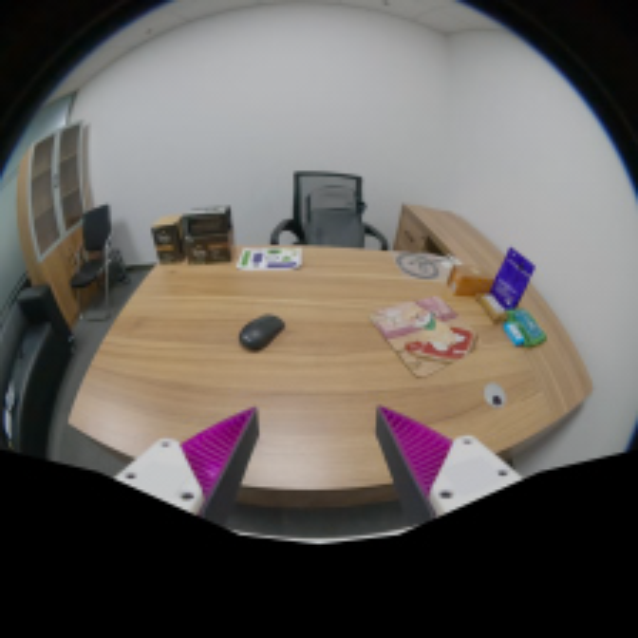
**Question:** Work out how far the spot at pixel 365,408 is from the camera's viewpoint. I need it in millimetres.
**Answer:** 414 mm

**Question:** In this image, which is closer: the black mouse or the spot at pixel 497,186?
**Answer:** The black mouse

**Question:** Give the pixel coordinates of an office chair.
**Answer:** 334,209

